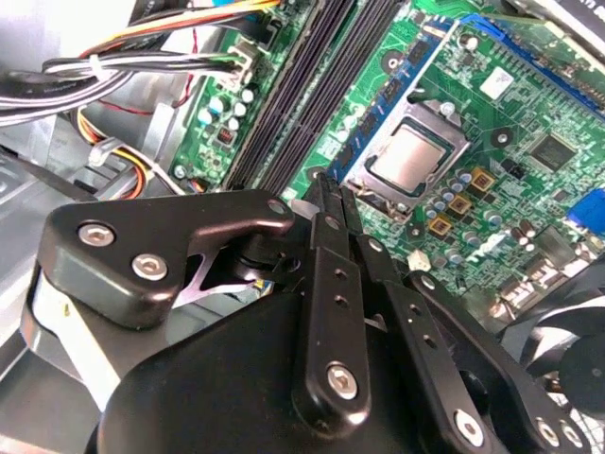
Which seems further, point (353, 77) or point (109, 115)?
point (109, 115)

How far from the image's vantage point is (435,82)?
0.194 metres

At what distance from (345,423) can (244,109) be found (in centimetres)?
17.1

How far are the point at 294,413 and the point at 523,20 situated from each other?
0.146 metres

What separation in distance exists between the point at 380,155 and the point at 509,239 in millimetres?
107

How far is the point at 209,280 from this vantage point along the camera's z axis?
10.7 centimetres

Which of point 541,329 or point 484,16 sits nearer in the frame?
point 484,16

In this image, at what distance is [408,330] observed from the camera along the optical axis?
0.087 m

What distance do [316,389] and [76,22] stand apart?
9.44 inches

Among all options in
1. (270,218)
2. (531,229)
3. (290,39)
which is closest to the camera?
(270,218)

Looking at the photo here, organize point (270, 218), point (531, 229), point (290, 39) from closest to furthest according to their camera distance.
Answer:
point (270, 218), point (290, 39), point (531, 229)

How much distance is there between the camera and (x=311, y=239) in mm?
112

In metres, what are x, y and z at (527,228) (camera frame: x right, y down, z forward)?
(0.141, 0.003, 0.231)

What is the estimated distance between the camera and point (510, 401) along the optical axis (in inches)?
3.48

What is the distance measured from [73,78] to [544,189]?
0.252 metres

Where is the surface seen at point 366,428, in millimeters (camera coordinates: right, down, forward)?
(12, 37, 67)

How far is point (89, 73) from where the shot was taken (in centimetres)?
15.2

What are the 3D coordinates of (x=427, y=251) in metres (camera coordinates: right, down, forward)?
(0.085, 0.018, 0.252)

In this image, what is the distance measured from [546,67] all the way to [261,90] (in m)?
0.138

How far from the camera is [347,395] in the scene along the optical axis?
6.3cm

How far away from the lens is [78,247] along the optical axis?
7.1 cm

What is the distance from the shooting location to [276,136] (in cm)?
21.5
